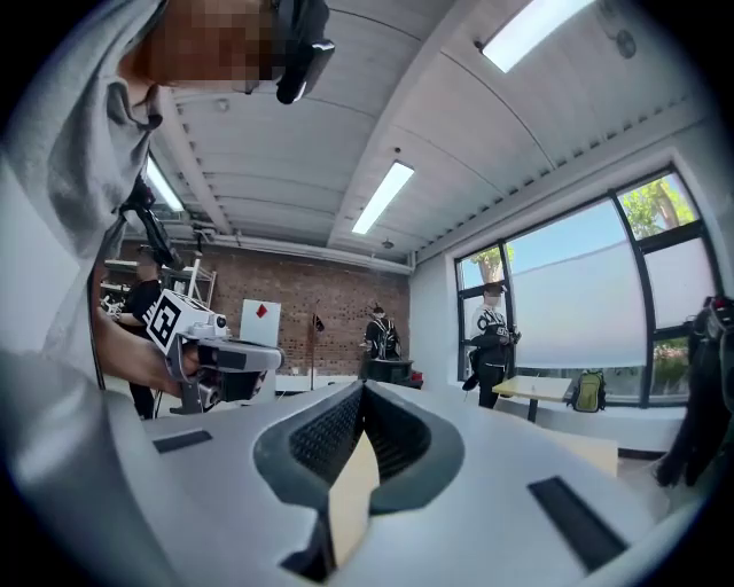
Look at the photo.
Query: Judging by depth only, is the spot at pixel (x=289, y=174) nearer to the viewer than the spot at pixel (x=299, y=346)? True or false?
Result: true
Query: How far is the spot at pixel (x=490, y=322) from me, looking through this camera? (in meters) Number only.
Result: 1.5
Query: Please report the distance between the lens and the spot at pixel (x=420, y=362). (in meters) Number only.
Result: 3.2
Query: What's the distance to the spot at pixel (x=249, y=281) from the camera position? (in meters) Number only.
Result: 2.7
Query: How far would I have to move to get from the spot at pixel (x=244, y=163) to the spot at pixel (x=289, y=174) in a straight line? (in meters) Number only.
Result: 0.5
